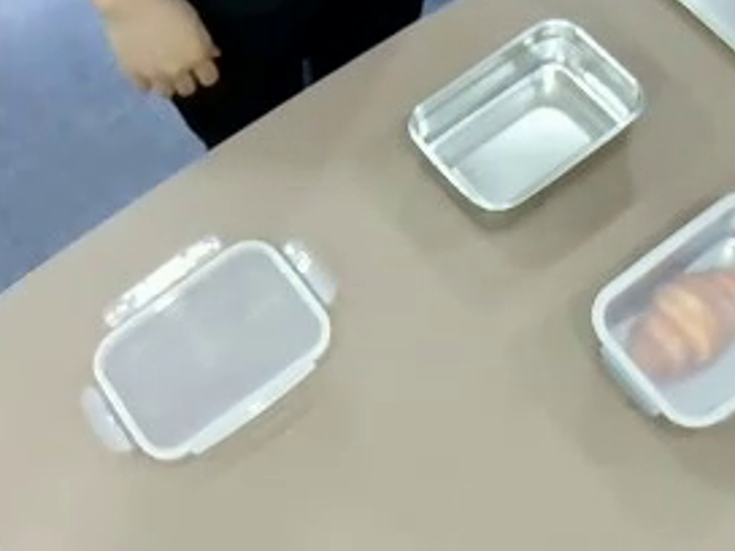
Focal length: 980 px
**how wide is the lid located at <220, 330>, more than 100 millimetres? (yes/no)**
Yes.

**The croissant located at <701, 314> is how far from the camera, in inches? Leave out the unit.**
29.6

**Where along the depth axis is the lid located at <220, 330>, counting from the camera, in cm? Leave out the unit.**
80.4

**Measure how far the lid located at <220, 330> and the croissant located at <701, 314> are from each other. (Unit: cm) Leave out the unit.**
39.1

